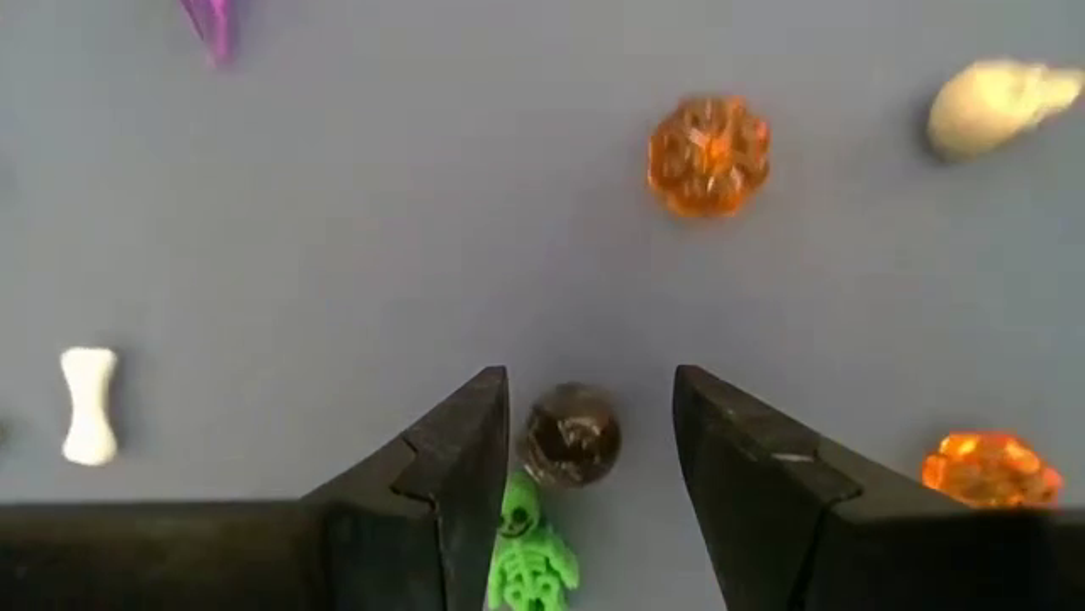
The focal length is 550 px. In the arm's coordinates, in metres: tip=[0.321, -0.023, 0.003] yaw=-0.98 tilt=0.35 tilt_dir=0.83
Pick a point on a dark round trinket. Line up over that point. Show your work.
Dark round trinket: pixel (570, 435)
Spot straight below the gripper: (592, 398)
Error right in the picture: about -0.004 m
Error up in the picture: about -0.006 m
Picture right, in the arm's axes = (cos(yaw), sin(yaw)) = (cos(-0.98), sin(-0.98)) = (0.557, -0.830)
Picture up, in the arm's axes = (-sin(yaw), cos(yaw)) = (0.830, 0.557)
Move = error right * picture right + error up * picture up = -0.004 * (0.557, -0.830) + (-0.006) * (0.830, 0.557) = (-0.007, 0.000) m
New position = tip + move = (0.321, -0.023) + (-0.007, 0.000) = (0.314, -0.023) m
Distance to move = sqrt((-0.007)^2 + 0.000^2) = 0.007 m
Lined up already (within 0.02 m)? 0.007 < 0.02, so yes
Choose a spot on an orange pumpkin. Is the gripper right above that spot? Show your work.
Orange pumpkin: pixel (709, 153)
Spot straight below the gripper: (592, 398)
Error right in the picture: about 0.022 m
Error up in the picture: about 0.048 m
Picture right, in the arm's axes = (cos(yaw), sin(yaw)) = (cos(-0.98), sin(-0.98)) = (0.557, -0.830)
Picture up, in the arm's axes = (-sin(yaw), cos(yaw)) = (0.830, 0.557)
Move = error right * picture right + error up * picture up = 0.022 * (0.557, -0.830) + 0.048 * (0.830, 0.557) = (0.052, 0.008) m
New position = tip + move = (0.321, -0.023) + (0.052, 0.008) = (0.373, -0.015) m
Distance to move = sqrt(0.052^2 + 0.008^2) = 0.053 m
Lined up (within 0.02 m)? 0.053 >= 0.02, so no
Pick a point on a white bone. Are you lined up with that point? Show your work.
White bone: pixel (89, 404)
Spot straight below the gripper: (592, 398)
Error right in the picture: about -0.110 m
Error up in the picture: about -0.004 m
Picture right, in the arm's axes = (cos(yaw), sin(yaw)) = (cos(-0.98), sin(-0.98)) = (0.557, -0.830)
Picture up, in the arm's axes = (-sin(yaw), cos(yaw)) = (0.830, 0.557)
Move = error right * picture right + error up * picture up = -0.110 * (0.557, -0.830) + (-0.004) * (0.830, 0.557) = (-0.065, 0.089) m
New position = tip + move = (0.321, -0.023) + (-0.065, 0.089) = (0.256, 0.066) m
Distance to move = sqrt((-0.065)^2 + 0.089^2) = 0.110 m
Lined up (within 0.02 m)? 0.110 >= 0.02, so no
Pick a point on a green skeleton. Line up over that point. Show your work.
Green skeleton: pixel (533, 560)
Spot straight below the gripper: (592, 398)
Error right in the picture: about -0.011 m
Error up in the picture: about -0.033 m
Picture right, in the arm's axes = (cos(yaw), sin(yaw)) = (cos(-0.98), sin(-0.98)) = (0.557, -0.830)
Picture up, in the arm's axes = (-sin(yaw), cos(yaw)) = (0.830, 0.557)
Move = error right * picture right + error up * picture up = -0.011 * (0.557, -0.830) + (-0.033) * (0.830, 0.557) = (-0.034, -0.009) m
New position = tip + move = (0.321, -0.023) + (-0.034, -0.009) = (0.287, -0.032) m
Distance to move = sqrt((-0.034)^2 + (-0.009)^2) = 0.035 m
Lined up already (within 0.02 m)? 0.035 >= 0.02, so no
